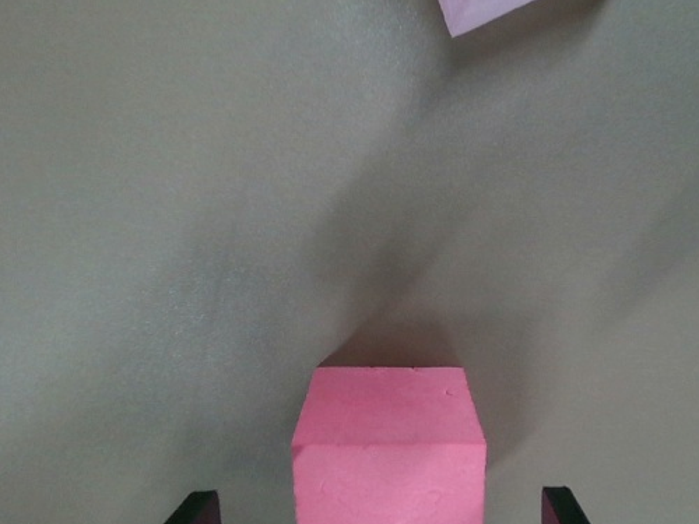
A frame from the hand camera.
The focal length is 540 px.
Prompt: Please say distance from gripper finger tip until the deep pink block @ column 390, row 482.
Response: roughly 13 millimetres

